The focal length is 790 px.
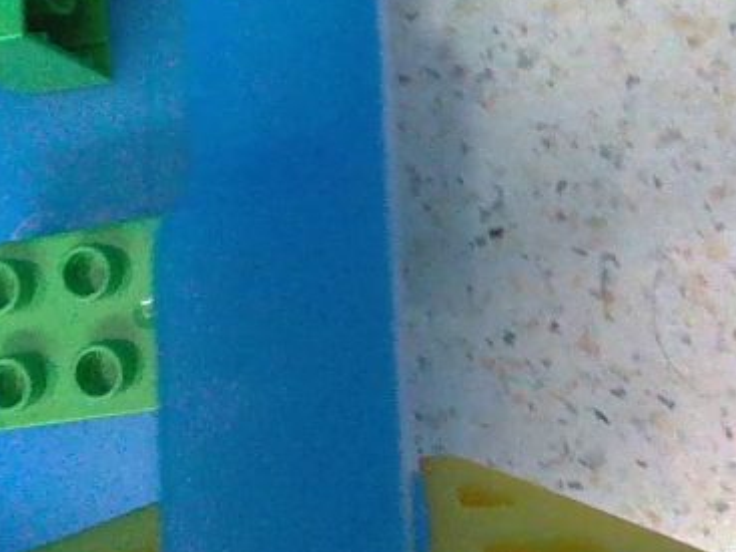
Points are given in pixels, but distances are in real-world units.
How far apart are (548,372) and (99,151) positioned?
0.10 m

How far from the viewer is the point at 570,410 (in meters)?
0.15

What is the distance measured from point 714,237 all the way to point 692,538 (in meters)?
0.06

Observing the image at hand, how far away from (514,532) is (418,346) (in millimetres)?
85

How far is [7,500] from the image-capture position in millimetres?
157

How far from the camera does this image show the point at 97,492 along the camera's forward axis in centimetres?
15.5

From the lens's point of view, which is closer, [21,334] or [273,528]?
[273,528]

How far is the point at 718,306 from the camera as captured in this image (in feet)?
0.48

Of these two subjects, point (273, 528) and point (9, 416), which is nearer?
point (273, 528)

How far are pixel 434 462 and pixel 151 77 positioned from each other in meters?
0.10

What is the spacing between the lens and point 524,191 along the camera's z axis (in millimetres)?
150

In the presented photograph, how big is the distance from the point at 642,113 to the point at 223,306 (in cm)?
11.4

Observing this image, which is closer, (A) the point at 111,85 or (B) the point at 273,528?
(B) the point at 273,528

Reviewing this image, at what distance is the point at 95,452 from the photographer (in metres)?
0.15

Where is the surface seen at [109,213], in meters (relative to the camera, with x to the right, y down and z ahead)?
(-0.051, -0.012, 0.152)

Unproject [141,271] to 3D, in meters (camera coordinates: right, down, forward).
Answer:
(-0.039, -0.001, 0.134)

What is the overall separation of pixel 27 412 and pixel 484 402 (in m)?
0.08

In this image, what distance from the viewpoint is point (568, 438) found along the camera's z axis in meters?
0.15

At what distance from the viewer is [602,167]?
14.7cm

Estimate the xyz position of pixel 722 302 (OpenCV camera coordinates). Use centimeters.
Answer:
(6.5, 0.5, 14.6)

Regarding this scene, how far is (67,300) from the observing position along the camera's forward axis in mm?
135
